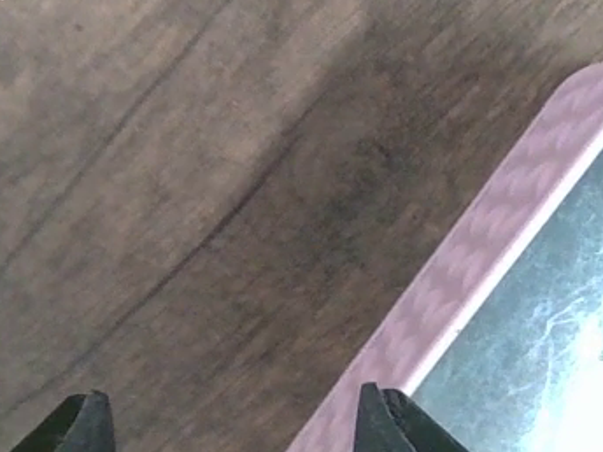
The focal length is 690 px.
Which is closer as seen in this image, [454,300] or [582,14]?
[454,300]

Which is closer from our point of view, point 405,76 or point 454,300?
point 454,300

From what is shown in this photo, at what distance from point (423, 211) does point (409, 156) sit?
0.012m

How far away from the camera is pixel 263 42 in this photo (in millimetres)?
149

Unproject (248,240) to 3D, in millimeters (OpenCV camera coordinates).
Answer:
(-12, 3, 151)

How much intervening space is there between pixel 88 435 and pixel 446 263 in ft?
0.238

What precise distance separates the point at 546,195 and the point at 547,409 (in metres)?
0.066

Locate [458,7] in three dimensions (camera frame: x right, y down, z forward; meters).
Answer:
(0.033, -0.046, 0.146)

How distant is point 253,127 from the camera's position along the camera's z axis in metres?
0.150

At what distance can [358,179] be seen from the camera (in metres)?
0.149

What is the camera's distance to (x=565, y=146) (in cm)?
10.7

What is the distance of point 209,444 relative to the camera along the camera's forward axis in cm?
15.4

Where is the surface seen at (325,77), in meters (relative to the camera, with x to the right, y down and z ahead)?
(0.005, -0.032, 0.149)

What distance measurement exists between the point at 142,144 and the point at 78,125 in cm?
1.6

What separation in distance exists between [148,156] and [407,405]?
8.9cm

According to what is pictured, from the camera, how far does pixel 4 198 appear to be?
0.155 meters

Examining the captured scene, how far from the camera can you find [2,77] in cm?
15.3

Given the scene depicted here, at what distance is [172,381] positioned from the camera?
154 millimetres

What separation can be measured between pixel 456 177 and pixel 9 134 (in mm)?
101

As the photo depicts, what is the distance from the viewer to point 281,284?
0.496 feet
